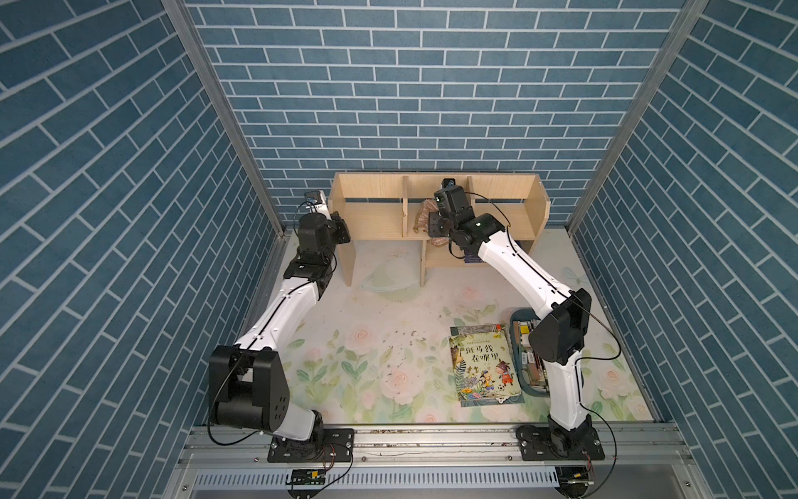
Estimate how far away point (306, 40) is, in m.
0.774
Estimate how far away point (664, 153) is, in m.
0.813
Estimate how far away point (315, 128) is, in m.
0.948
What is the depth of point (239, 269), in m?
0.988
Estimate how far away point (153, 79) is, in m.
0.656
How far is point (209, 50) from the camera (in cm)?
78.9
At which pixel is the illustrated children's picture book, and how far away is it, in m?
(486, 375), 0.851 m
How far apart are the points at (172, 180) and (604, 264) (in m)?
1.295
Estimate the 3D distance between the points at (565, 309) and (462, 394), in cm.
39.7
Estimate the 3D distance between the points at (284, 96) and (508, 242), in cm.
75.5
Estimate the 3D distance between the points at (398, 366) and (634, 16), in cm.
107.5
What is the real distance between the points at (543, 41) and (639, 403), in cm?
98.1
